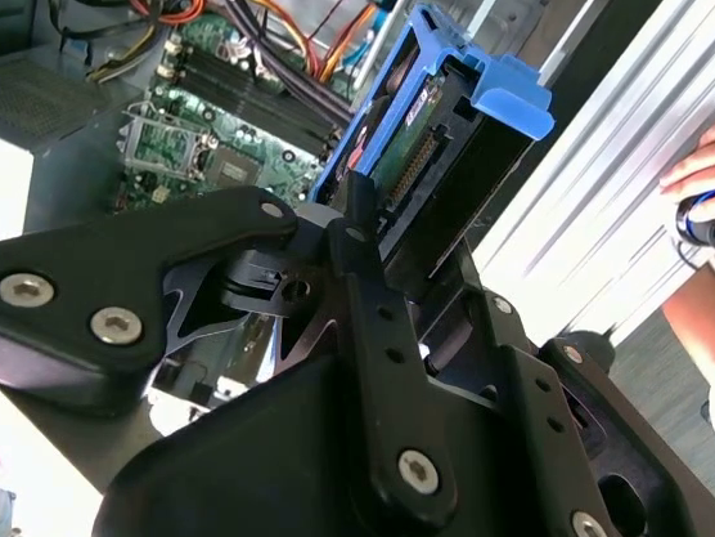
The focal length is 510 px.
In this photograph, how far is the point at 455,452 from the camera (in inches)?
3.09

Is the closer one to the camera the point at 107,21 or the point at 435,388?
the point at 435,388

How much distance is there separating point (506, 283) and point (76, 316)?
18.89 inches

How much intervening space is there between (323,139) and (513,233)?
19.9cm

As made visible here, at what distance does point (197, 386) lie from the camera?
15.92 inches

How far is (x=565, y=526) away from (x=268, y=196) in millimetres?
83

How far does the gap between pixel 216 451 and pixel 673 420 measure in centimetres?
212.1

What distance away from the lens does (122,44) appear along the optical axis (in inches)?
15.94

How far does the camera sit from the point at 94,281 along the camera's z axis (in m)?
0.073

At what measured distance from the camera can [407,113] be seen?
14.6 centimetres

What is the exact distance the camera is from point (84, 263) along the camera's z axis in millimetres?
75

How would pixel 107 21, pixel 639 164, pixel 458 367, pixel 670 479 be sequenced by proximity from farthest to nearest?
pixel 639 164
pixel 107 21
pixel 458 367
pixel 670 479

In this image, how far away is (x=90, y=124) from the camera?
0.359 m

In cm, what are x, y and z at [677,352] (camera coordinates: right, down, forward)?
(103.0, 27.0, 162.7)

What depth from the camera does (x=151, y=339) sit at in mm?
69

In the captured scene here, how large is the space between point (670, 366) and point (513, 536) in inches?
74.72

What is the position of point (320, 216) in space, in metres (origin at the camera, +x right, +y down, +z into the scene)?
(-0.009, -0.013, 0.125)

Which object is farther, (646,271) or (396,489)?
(646,271)

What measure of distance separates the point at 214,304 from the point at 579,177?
0.416 meters

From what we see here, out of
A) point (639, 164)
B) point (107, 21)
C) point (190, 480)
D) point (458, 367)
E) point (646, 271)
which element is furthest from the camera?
point (646, 271)

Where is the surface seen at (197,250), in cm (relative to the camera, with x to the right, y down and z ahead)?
(-2.8, -0.3, 8.9)

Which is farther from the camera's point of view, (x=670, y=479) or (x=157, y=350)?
(x=670, y=479)

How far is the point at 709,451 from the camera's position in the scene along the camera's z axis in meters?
1.855
